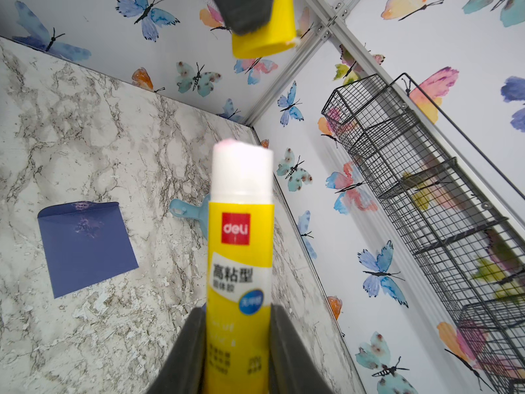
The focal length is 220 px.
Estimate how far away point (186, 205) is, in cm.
44.2
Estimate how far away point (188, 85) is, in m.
0.719
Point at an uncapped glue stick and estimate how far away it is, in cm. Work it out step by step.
Position in the image: (241, 239)
Edge pixels: (208, 266), (271, 268)
Size in the image = sqrt((271 - 208)^2 + (268 - 266)^2) = 63 px
True size ≈ 2.0 cm
Depth = focal length * true size / size in the image = 220 * 2.0 / 63 = 7.0 cm
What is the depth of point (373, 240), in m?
0.560
